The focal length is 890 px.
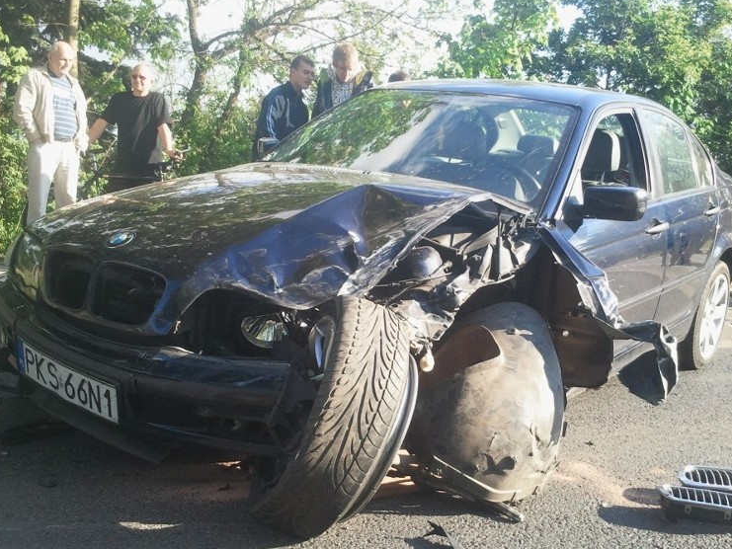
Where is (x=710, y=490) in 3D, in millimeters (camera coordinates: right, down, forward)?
(1398, 875, 3607)

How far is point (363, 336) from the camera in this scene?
2.85 meters

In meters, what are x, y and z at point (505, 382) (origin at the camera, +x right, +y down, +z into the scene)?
(0.53, 0.41, 3.37)

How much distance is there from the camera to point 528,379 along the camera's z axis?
3427mm

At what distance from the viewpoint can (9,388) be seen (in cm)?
380

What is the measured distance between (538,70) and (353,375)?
1651 cm

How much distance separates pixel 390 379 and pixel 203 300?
79 cm

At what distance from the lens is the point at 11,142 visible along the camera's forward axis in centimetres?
940

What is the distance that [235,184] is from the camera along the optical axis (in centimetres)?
404

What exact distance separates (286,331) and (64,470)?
1.14m

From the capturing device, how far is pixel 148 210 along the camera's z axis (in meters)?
3.70

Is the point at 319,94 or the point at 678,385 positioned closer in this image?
the point at 678,385

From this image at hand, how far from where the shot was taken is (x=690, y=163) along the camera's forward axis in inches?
224

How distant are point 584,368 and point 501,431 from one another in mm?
774

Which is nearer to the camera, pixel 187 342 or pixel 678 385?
pixel 187 342

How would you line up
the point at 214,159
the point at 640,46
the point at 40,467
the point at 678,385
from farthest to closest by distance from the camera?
the point at 640,46 > the point at 214,159 > the point at 678,385 > the point at 40,467

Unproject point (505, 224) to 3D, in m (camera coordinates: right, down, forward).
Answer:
(0.56, -0.20, 3.59)

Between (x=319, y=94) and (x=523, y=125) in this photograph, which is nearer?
(x=523, y=125)

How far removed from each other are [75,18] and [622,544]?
855 centimetres

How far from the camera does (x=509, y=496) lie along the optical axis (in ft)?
10.9

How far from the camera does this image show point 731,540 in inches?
133

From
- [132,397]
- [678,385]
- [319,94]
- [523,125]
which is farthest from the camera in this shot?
[319,94]

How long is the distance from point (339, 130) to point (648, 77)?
13.2m
